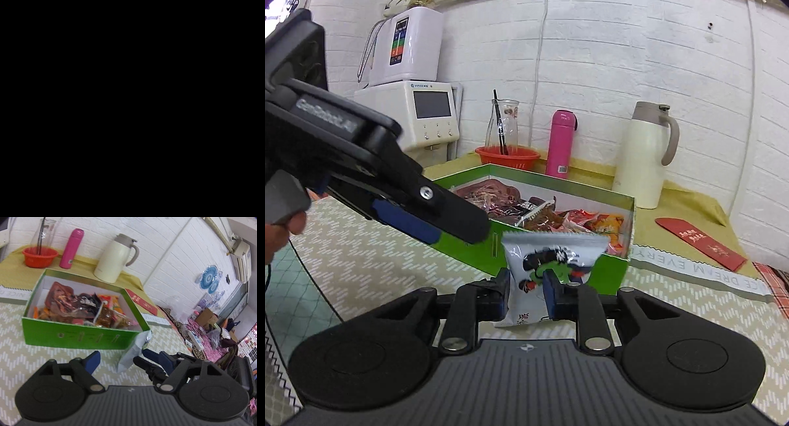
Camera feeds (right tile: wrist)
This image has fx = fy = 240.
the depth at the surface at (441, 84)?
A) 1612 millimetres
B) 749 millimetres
B

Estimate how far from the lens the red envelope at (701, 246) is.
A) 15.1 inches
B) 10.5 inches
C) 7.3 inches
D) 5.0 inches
A

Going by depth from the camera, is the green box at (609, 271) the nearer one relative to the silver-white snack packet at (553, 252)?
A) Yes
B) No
B

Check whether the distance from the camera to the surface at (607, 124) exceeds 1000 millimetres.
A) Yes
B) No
B

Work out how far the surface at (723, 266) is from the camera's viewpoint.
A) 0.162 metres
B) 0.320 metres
B

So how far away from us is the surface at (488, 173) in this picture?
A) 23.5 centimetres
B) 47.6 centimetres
B

